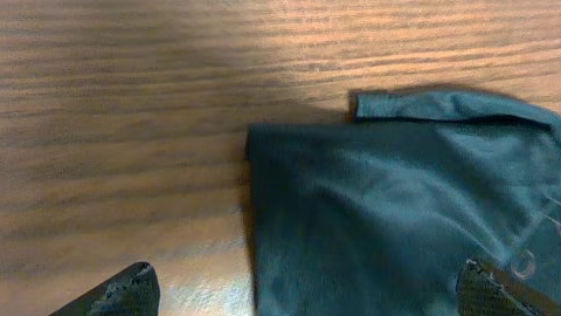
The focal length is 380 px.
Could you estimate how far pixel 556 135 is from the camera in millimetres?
208

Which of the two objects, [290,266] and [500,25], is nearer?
[290,266]

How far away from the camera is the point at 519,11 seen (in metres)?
0.219

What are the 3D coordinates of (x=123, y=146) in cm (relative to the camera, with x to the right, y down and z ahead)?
(-6.0, -0.4, 14.9)

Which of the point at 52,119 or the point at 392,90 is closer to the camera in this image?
the point at 52,119

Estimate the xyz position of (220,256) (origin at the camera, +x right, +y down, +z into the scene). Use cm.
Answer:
(-2.3, 3.9, 15.2)

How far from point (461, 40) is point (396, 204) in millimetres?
104

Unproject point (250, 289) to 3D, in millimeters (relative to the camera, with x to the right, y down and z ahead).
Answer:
(-11, 52, 153)

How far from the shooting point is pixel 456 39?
20.2 cm

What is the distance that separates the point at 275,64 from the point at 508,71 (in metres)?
0.141

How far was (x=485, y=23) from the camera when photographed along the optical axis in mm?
210

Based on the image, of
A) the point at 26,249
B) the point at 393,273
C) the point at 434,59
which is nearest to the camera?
the point at 26,249

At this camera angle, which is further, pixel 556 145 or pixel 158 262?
pixel 556 145

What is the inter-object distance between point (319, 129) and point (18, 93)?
11.6 centimetres

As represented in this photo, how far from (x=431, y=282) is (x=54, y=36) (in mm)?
187

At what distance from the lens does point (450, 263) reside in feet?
0.571

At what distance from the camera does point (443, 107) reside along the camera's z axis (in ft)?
0.628

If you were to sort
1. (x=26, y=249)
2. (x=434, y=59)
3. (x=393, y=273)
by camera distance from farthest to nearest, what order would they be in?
(x=434, y=59), (x=393, y=273), (x=26, y=249)

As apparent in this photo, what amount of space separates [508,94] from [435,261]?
10.9 cm

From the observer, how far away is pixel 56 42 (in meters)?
0.149

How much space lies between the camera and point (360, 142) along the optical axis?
173 millimetres

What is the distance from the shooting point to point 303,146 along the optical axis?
0.547ft

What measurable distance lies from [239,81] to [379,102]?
0.223 feet
